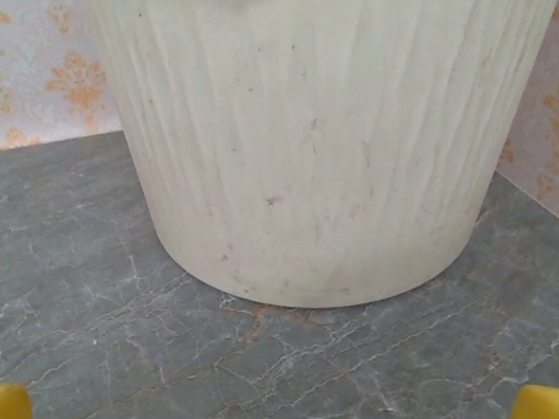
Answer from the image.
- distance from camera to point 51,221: 329 millimeters.
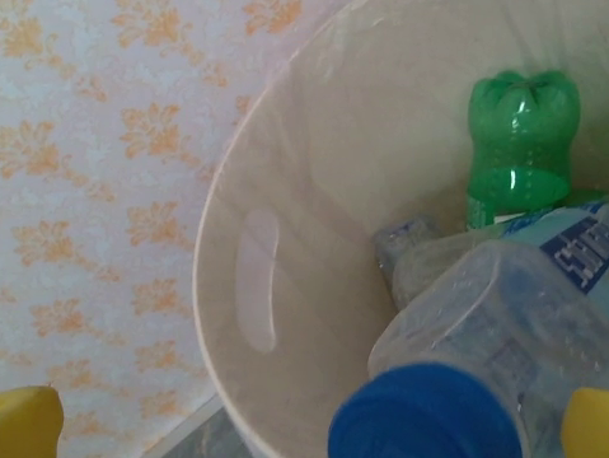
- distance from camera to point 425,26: 289 millimeters.
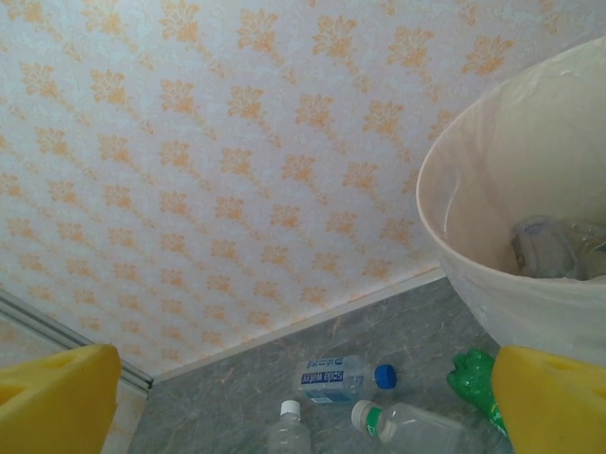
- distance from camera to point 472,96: 479 millimeters.
